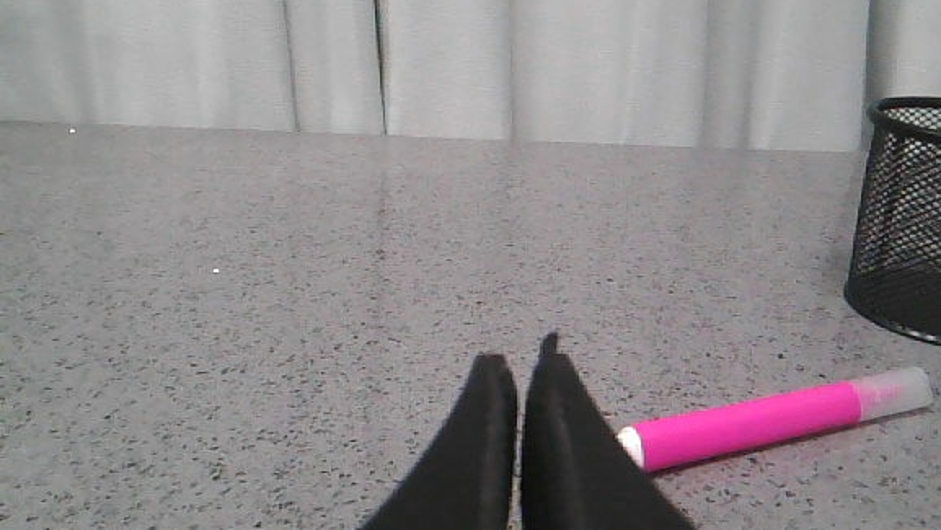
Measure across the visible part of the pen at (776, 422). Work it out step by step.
True size ~ 1.5 cm
Opposite edges: (771, 397), (780, 441)
Size in pixels = sqrt((780 - 771)**2 + (441 - 397)**2) = 45 px
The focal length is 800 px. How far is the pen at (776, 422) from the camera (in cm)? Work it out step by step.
Depth = focal length * true size / size in pixels = 800 * 1.5 / 45 = 26.7 cm
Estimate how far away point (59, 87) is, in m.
0.632
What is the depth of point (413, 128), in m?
0.651
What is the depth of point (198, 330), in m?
0.350
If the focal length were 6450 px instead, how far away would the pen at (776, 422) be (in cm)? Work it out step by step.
Depth = focal length * true size / size in pixels = 6450 * 1.5 / 45 = 215.0 cm
